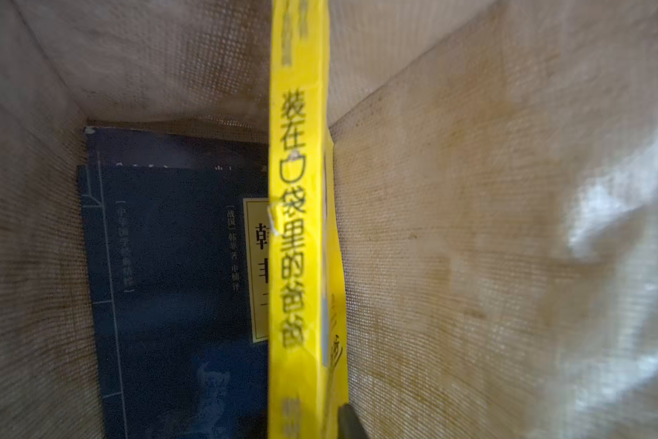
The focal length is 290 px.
Is the small navy book at x=164, y=188 positioned to the left or right of the gripper in this frame? Answer: left
How much farther forward along the gripper's axis is the small navy book at x=164, y=188 than the fingertips? Roughly is fine. Answer: approximately 10cm
Does pointing the jaws straight at the small navy book at x=164, y=188 require an upward or a downward shift in the gripper camera image? Answer: up
